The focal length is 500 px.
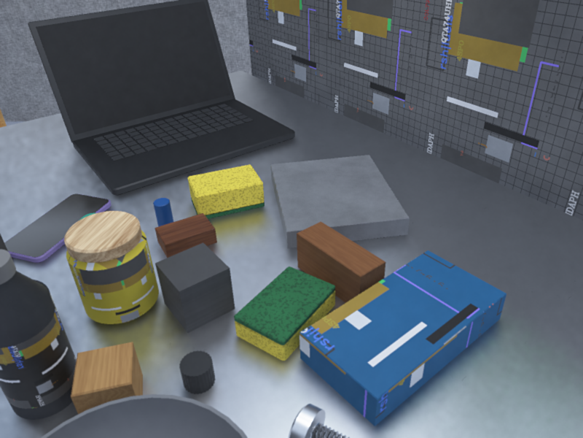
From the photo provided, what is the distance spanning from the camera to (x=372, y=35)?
87.4 centimetres

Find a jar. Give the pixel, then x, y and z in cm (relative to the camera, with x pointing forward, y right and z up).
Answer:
[111, 266], at (46.6, -16.9, -4.5)

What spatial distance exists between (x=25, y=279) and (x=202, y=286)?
155mm

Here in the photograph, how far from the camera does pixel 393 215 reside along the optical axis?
61.3cm

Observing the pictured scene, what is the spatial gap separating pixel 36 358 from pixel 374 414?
270 millimetres

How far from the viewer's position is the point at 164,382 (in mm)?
446

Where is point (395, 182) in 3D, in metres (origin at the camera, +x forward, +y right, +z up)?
(0.733, 0.153, 0.053)

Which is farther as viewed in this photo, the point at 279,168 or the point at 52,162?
the point at 52,162

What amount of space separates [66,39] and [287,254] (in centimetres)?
57.7

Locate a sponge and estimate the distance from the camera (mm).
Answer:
(284, 312), 477 mm

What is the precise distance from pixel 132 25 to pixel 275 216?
0.50m

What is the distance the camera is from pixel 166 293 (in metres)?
0.51

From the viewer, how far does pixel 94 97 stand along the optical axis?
883 mm

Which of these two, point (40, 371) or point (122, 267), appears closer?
point (40, 371)

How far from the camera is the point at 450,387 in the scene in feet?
1.41

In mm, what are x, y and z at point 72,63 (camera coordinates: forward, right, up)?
(860, -380, 268)

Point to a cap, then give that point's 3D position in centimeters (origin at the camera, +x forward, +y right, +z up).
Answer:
[197,371], at (42.5, -8.1, -13.1)

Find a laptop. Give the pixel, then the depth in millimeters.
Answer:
[148,93], 931 millimeters

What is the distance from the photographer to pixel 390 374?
15.81 inches

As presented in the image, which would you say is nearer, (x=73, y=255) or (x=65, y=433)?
(x=65, y=433)

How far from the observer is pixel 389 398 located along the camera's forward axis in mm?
397
